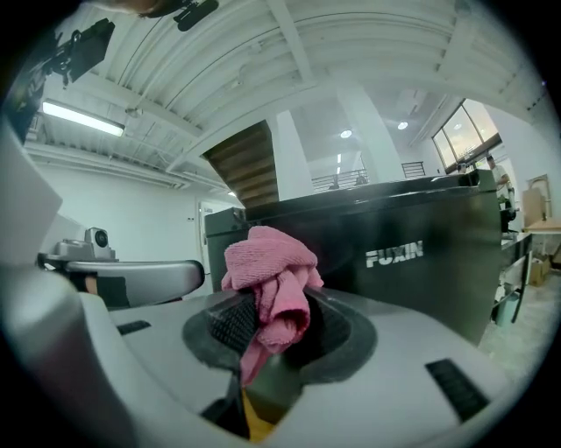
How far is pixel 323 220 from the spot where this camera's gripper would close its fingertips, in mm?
73

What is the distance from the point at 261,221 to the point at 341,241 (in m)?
0.082

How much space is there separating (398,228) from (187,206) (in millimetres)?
3783

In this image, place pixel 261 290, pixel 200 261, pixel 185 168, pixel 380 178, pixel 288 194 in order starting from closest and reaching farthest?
pixel 261 290, pixel 380 178, pixel 288 194, pixel 185 168, pixel 200 261

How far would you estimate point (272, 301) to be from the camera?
8.2cm

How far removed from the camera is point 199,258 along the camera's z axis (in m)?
3.127

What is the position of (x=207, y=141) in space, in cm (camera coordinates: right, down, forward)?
(-105.2, -120.4, 167.8)

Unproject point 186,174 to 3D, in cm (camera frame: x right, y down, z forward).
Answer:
(-190.7, -98.4, 237.6)

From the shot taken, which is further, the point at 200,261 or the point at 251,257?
the point at 200,261

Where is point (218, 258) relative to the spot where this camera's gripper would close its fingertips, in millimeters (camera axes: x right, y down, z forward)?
(-69, -5, 53)

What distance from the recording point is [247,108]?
1310 mm

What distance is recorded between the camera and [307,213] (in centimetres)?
12.4

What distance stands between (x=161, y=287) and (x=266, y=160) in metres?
2.440

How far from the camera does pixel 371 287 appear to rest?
0.098 m

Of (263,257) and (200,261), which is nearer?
(263,257)

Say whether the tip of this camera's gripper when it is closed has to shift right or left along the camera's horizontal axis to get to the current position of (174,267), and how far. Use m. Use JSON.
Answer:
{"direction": "left", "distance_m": 0.067}

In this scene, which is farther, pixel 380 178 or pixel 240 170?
pixel 240 170

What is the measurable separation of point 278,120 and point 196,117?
1.182 m

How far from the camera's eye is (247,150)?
82.62 inches

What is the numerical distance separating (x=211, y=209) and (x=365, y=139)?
12.780 ft

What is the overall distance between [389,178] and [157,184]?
373.8 centimetres

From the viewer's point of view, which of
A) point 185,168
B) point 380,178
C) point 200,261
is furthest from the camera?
point 200,261

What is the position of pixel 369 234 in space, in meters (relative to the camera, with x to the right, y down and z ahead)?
(0.080, 0.011, 0.102)

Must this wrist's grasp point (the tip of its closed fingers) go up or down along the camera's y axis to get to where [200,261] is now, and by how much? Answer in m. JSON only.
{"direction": "down", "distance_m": 0.991}

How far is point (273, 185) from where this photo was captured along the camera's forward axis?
2.663 meters

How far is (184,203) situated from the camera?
292.7 centimetres

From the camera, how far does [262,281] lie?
87 mm
